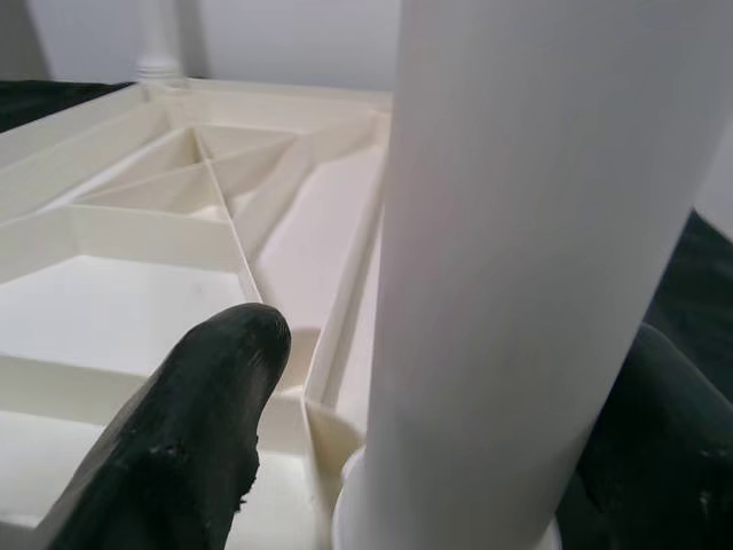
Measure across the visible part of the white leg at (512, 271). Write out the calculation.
Real span ~ 3.5 cm
Edge pixels: (383, 254), (653, 291)
Apparent span = sqrt((653 - 383)**2 + (291 - 254)**2) = 273 px
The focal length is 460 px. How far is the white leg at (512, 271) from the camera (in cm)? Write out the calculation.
Distance from the camera = focal length * real span / apparent span = 460 * 3.5 / 273 = 5.9 cm
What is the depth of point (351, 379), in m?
0.172
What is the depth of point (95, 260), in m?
0.267
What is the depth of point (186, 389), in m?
0.064
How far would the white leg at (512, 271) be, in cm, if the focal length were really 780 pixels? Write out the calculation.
Distance from the camera = focal length * real span / apparent span = 780 * 3.5 / 273 = 10.0 cm
